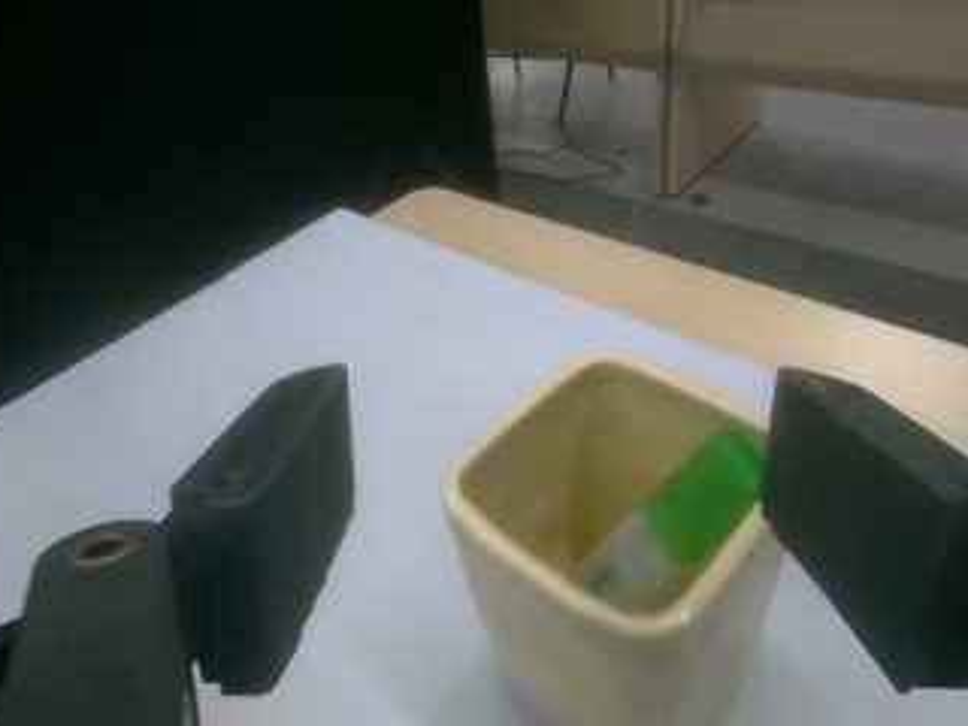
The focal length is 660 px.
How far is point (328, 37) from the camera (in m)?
1.007
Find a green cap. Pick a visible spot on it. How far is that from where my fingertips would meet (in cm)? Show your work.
Where the fingertips would meet: pixel (550, 401), depth: about 11.2 cm
Green cap: pixel (700, 500), depth: about 19.6 cm
Ahead = object depth - fingertip depth = 19.6 - 11.2 = 8.4 cm
Right of the fingertips: about 5.1 cm
Down from the fingertips: about 3.5 cm
Straight-line distance = sqrt(ahead^2 + right^2 + down^2) = sqrt(8.4^2 + 5.1^2 + 3.5^2) = 10.4 cm
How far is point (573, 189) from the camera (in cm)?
190.8
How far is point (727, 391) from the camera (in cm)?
35.5
